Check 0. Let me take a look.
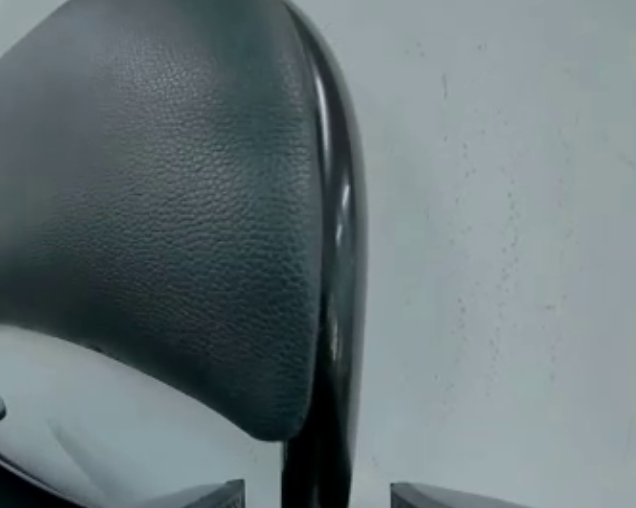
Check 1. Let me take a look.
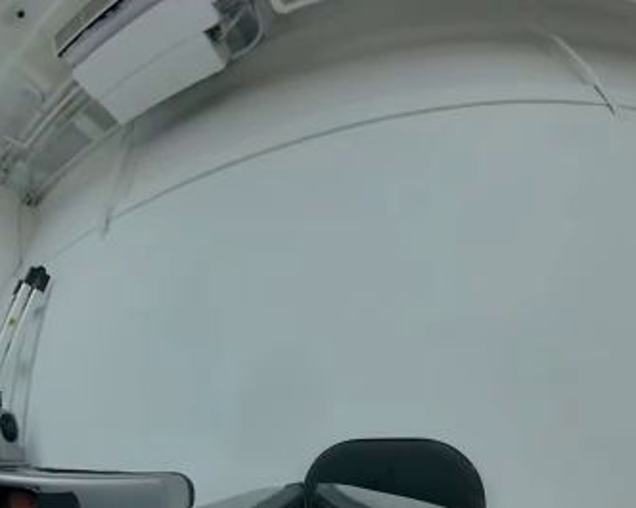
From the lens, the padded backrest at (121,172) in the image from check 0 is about 11.0 cm away.
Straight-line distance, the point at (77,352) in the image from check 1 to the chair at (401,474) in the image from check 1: 144.0 cm.
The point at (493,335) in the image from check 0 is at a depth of 10.6 cm.
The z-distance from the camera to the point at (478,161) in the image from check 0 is 11.1 cm.
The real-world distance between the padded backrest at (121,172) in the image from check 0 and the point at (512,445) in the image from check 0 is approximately 21.1 cm.
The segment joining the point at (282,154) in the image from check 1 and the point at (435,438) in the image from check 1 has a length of 108.4 cm.
